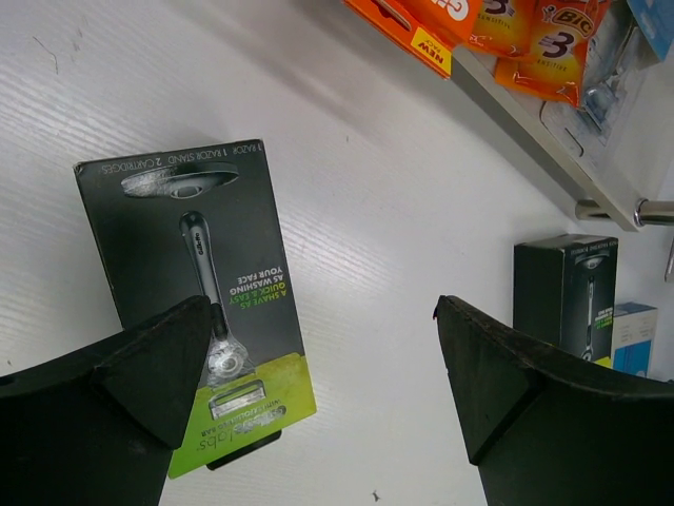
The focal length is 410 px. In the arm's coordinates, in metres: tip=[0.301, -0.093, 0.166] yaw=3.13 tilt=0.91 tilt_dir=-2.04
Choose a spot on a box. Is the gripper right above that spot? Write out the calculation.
Box: pixel (183, 220)
Spot straight below the gripper: (243, 272)
Gap right in the picture: about -0.031 m
Gap up in the picture: about 0.030 m
Picture right, in the arm's axes = (cos(yaw), sin(yaw)) = (cos(3.13), sin(3.13)) = (-1.000, 0.012)
Picture up, in the arm's axes = (-sin(yaw), cos(yaw)) = (-0.012, -1.000)
Move = gap right * picture right + gap up * picture up = -0.031 * (-1.000, 0.012) + 0.030 * (-0.012, -1.000) = (0.031, -0.030) m
New position = tip + move = (0.301, -0.093) + (0.031, -0.030) = (0.332, -0.123) m
Distance to move = sqrt(0.031^2 + (-0.030)^2) = 0.043 m
Lined up (within 0.02 m)? 0.043 >= 0.02, so no
